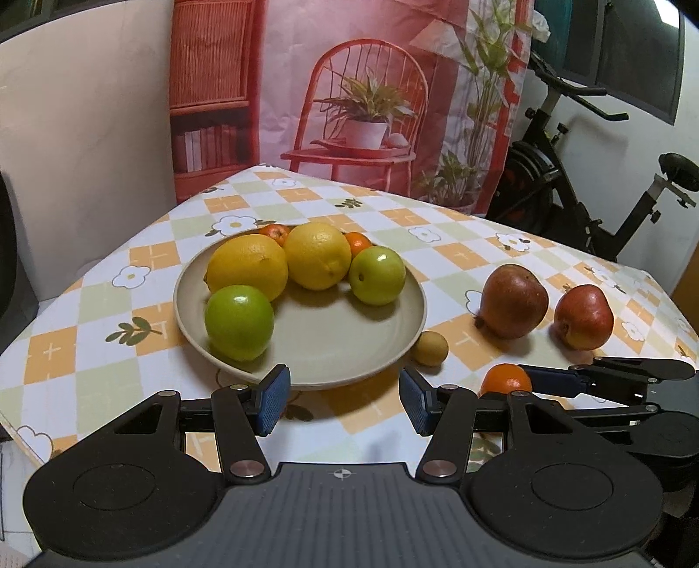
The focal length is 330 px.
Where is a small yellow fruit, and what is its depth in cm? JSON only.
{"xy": [430, 348], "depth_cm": 22.1}
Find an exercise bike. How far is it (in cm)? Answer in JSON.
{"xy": [563, 185], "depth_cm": 107.7}
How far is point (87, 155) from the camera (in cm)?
71.8
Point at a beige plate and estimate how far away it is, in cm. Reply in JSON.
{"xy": [393, 336], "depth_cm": 24.5}
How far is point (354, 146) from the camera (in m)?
0.87
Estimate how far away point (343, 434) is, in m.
0.18
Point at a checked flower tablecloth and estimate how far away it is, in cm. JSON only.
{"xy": [130, 348], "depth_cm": 20.7}
